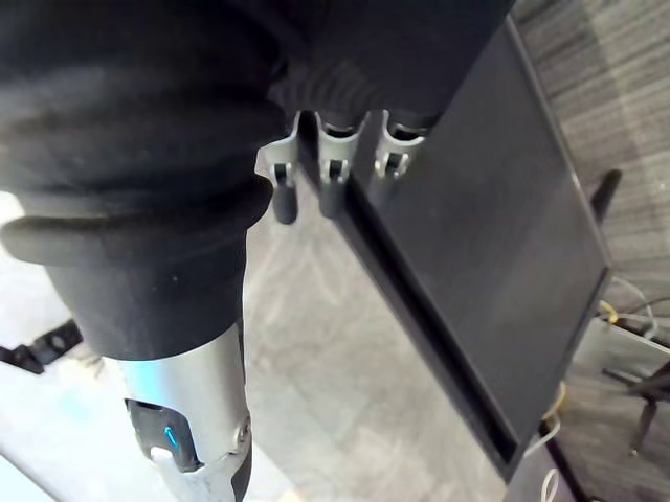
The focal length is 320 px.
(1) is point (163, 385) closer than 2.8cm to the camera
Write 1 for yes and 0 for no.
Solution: 0
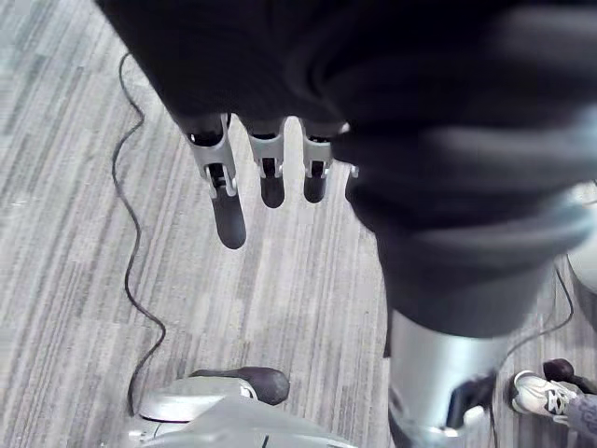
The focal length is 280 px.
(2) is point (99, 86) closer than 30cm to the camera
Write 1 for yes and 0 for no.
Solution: 0
